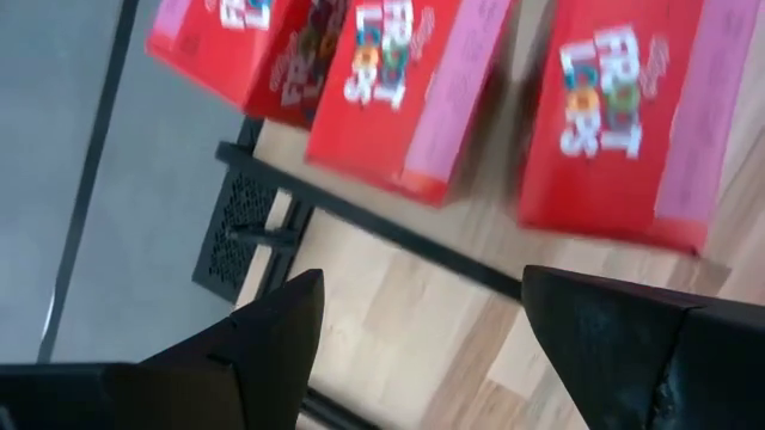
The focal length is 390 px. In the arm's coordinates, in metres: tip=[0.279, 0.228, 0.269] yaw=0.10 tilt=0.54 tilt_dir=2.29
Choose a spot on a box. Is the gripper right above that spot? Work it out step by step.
Box: at (647, 57)
Spot straight below the gripper: (465, 270)
Offset right in the image ≈ 0.056 m
Offset up in the image ≈ 0.055 m
Image right, in the arm's axes = (cos(yaw), sin(yaw)) = (cos(0.10), sin(0.10)) = (0.995, 0.100)
Image up, in the arm's axes = (-sin(yaw), cos(yaw)) = (-0.100, 0.995)
Move = offset right · image right + offset up · image up = 0.056 · (0.995, 0.100) + 0.055 · (-0.100, 0.995) = (0.050, 0.060) m
Target = tip + move = (0.279, 0.228) + (0.050, 0.060) = (0.329, 0.288) m
Distance to move = √(0.050² + 0.060²) = 0.078 m
Lined up (within 0.02 m)? 0.078 ≥ 0.02, so no
